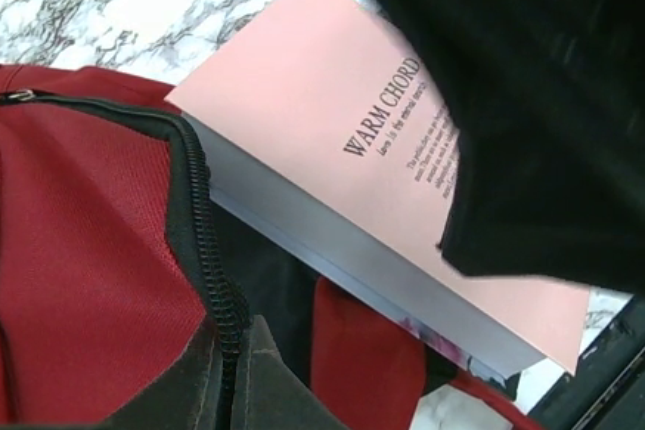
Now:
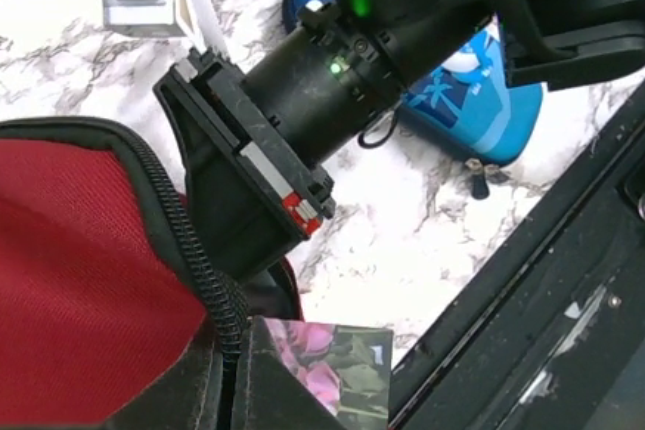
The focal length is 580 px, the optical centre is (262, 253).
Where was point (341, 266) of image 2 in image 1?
hidden
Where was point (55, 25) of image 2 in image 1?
[176, 10]
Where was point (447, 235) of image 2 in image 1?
out of view
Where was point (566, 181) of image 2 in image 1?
out of view
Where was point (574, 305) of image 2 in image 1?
out of view
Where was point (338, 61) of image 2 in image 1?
out of view
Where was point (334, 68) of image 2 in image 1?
out of view
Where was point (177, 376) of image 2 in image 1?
on the gripper
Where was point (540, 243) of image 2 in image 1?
out of view
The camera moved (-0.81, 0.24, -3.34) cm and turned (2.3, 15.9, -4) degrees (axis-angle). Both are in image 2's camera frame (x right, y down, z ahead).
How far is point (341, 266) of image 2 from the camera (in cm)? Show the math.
Match in image 1: hidden, so can't triangulate
Estimated depth ≈ 43.5 cm
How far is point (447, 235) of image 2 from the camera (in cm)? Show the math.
Match in image 1: out of view, so can't triangulate
Estimated depth ≈ 46.6 cm
